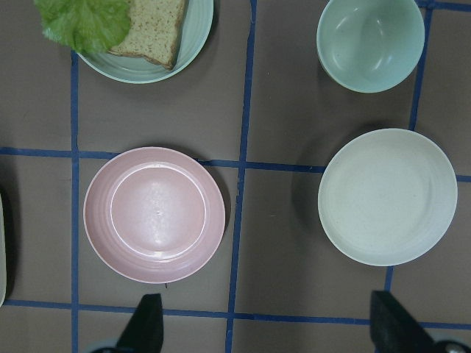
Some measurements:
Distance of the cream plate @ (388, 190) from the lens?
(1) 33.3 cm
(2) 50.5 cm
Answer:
(2) 50.5 cm
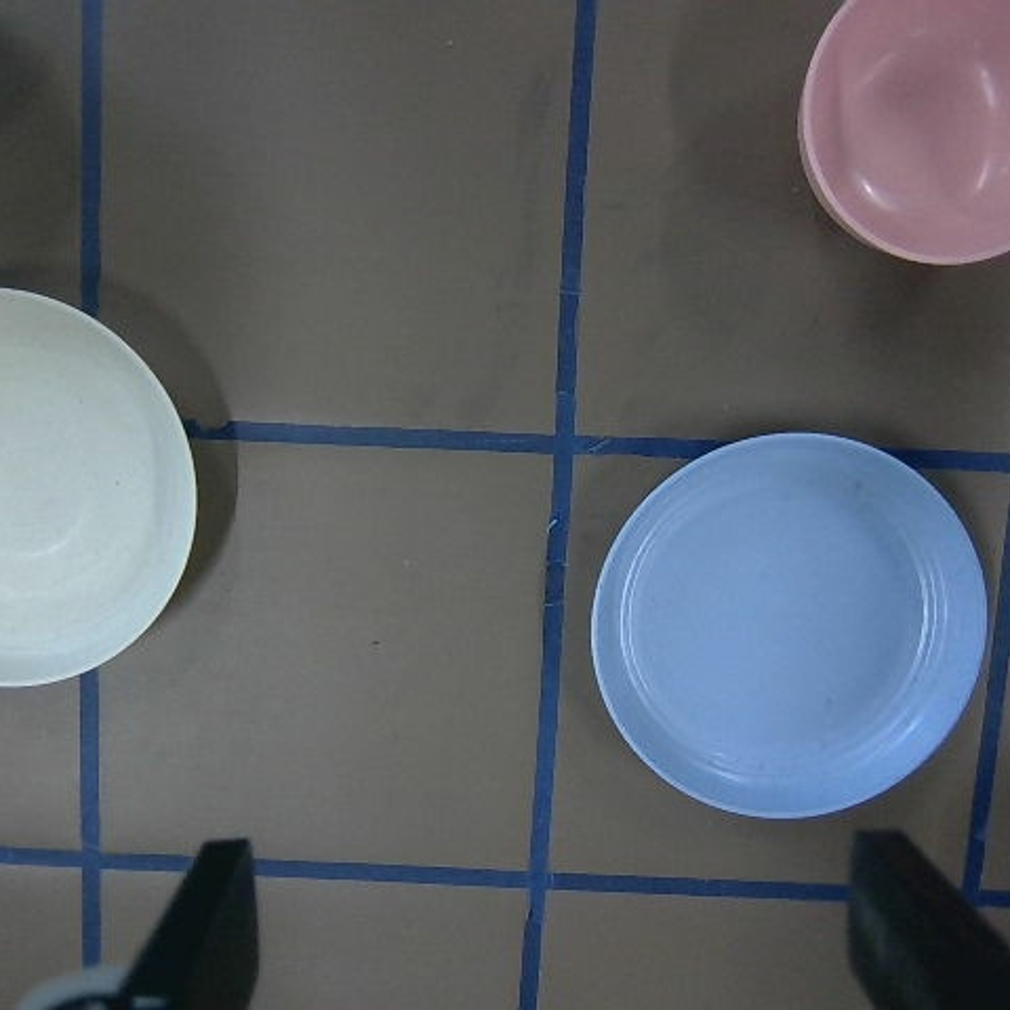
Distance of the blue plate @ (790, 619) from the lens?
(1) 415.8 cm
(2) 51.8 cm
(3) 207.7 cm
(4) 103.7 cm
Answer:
(2) 51.8 cm
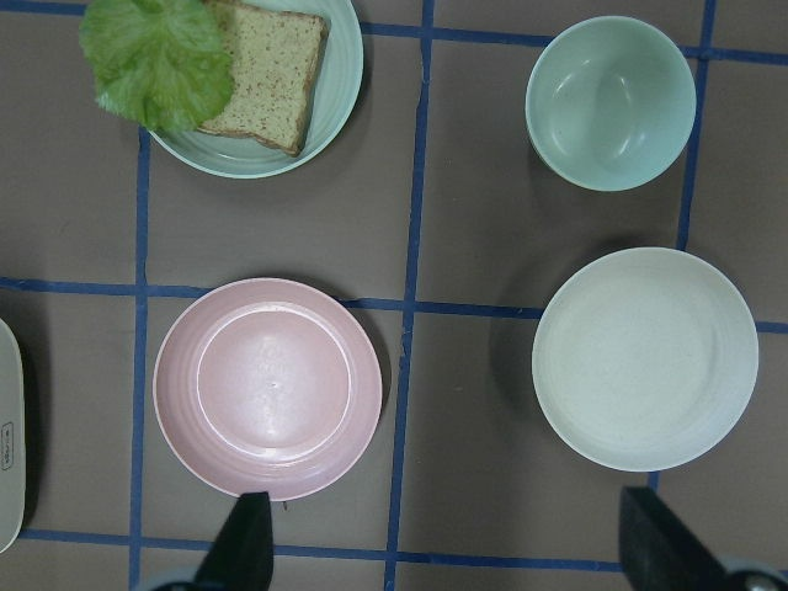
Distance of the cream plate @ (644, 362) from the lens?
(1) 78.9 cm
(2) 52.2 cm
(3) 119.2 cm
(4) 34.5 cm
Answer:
(2) 52.2 cm
